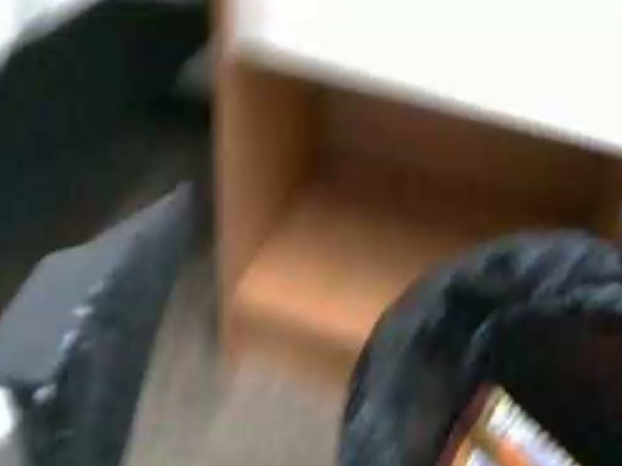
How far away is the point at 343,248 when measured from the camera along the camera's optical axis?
706mm

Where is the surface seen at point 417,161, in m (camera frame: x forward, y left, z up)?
(0.822, -0.146, 0.073)

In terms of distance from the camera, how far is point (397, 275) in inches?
27.03

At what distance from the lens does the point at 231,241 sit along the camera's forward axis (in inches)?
24.29

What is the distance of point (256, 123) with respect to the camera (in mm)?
611

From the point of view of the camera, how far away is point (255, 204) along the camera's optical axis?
64.6 cm

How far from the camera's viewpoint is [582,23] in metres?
0.412

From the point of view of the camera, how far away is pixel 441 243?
72.8cm

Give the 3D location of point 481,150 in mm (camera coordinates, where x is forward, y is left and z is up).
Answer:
(785, -223, 81)

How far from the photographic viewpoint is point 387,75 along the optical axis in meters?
0.476

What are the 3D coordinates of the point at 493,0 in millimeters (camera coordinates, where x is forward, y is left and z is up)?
(426, -130, 124)

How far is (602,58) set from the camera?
1.368ft

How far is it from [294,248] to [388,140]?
0.680 feet

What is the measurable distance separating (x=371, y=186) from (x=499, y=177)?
168 mm
